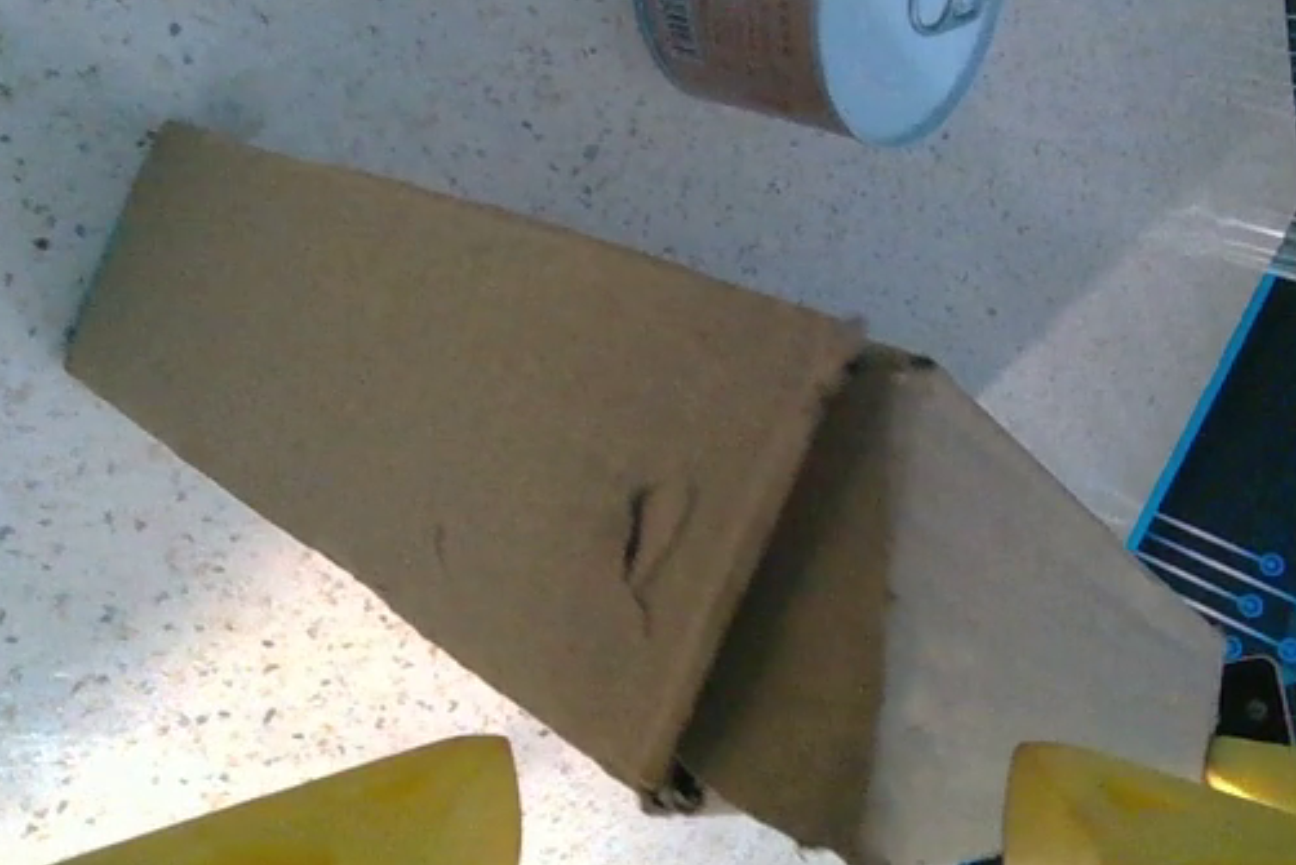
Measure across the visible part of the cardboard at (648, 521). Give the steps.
Physical size ≈ 5.0 cm
Endpoints: (574, 742), (728, 287)
Size in the image = sqrt((728 - 574)^2 + (742 - 287)^2) = 480 px
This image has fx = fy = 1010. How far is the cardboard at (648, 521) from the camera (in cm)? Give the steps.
Depth = focal length * physical size / size in the image = 1010 * 5.0 / 480 = 10.5 cm
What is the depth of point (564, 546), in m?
0.110
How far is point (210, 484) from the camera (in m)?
0.220
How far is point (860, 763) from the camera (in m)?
0.105
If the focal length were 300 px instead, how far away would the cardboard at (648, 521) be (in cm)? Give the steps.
Depth = focal length * physical size / size in the image = 300 * 5.0 / 480 = 3.1 cm
